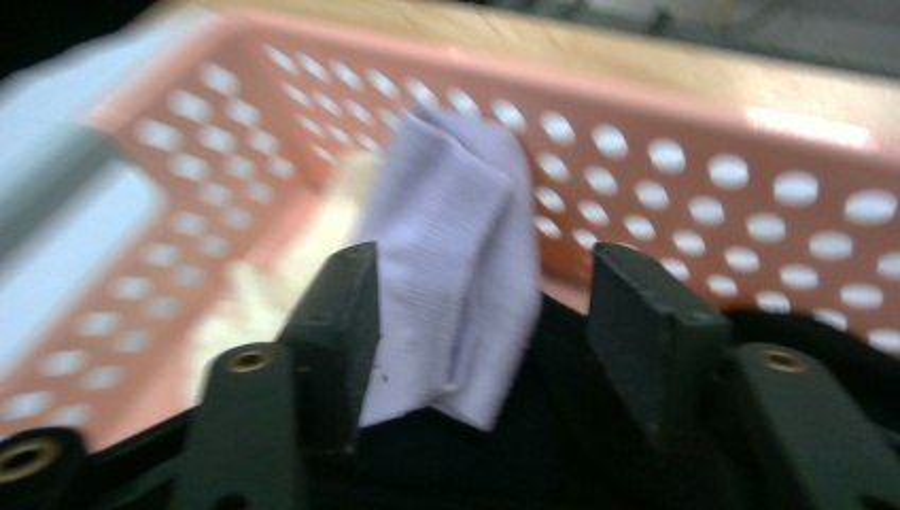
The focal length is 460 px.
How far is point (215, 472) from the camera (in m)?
0.049
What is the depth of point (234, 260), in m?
0.194
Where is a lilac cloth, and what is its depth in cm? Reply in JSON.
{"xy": [448, 213], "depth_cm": 13.6}
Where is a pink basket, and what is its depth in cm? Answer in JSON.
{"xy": [748, 192], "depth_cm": 11.6}
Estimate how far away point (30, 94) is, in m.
0.315
